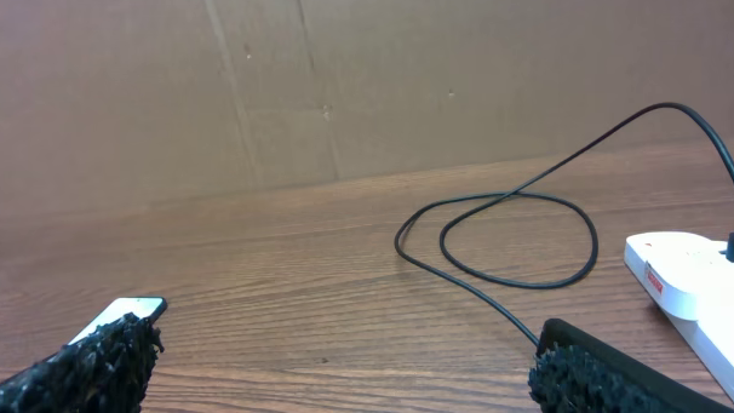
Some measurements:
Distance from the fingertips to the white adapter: 28.9cm.
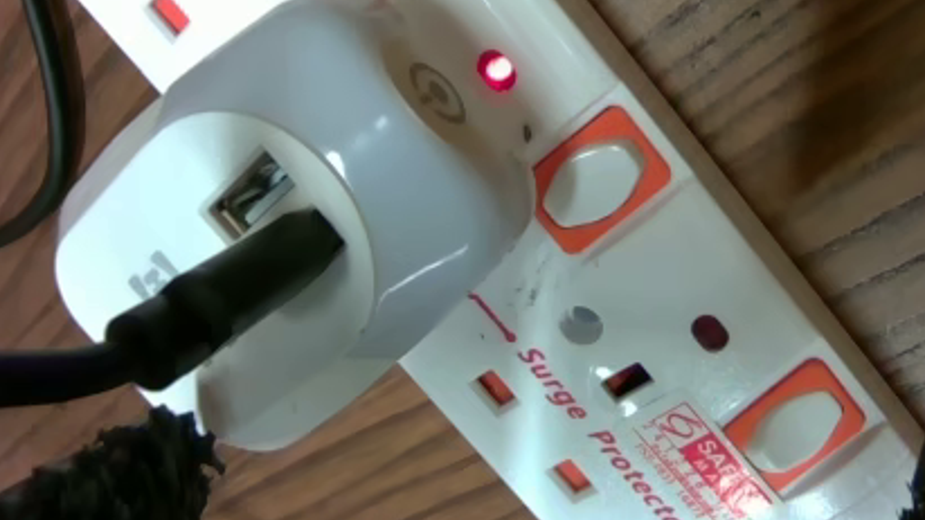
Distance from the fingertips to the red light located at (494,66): 5.8cm.
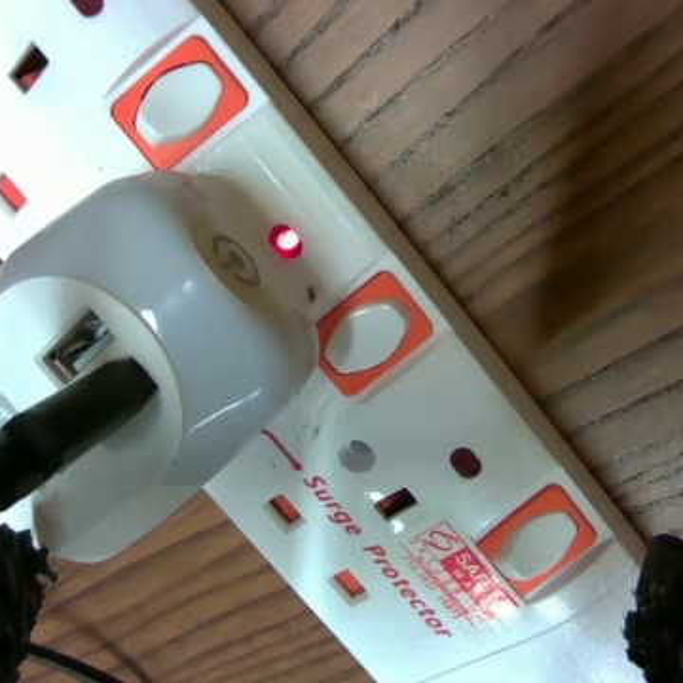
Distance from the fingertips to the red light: 5.8cm.
